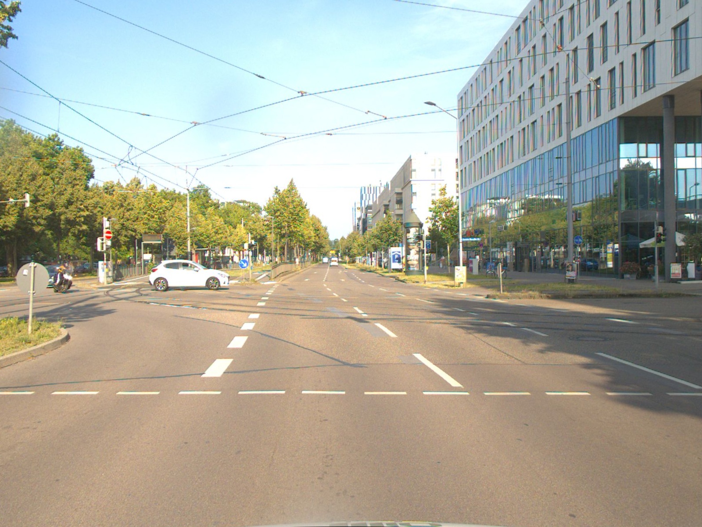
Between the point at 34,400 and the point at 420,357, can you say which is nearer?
the point at 34,400

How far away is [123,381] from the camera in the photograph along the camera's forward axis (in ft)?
29.1

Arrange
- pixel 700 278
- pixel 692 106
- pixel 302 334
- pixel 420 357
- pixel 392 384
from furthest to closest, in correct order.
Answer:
pixel 692 106
pixel 700 278
pixel 302 334
pixel 420 357
pixel 392 384

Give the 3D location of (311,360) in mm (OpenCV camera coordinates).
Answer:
(-593, 1374, 10584)

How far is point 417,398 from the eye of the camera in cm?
777

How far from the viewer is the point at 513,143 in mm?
76553

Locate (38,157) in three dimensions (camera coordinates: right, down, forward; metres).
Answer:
(-34.20, -11.00, 77.35)

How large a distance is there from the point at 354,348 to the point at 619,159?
4240 centimetres

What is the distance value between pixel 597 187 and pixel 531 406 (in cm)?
4868

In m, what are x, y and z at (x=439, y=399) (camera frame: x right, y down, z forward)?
(0.97, 1.41, 7.70)

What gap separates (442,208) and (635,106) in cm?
1577

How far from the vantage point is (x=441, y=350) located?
11607 millimetres

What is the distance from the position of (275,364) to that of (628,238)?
46600 millimetres

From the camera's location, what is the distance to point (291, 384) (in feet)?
27.9

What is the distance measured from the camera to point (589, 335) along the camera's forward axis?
13.9 metres

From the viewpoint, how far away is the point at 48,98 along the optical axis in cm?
2008

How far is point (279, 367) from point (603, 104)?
156 ft

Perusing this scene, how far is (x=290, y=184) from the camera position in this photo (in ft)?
247

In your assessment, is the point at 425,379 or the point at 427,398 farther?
the point at 425,379

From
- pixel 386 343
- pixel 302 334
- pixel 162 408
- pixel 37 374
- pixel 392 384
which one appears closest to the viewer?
pixel 162 408

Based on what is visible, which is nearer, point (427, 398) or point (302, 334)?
point (427, 398)

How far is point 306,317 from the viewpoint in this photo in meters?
18.2

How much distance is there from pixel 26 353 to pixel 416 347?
6085mm
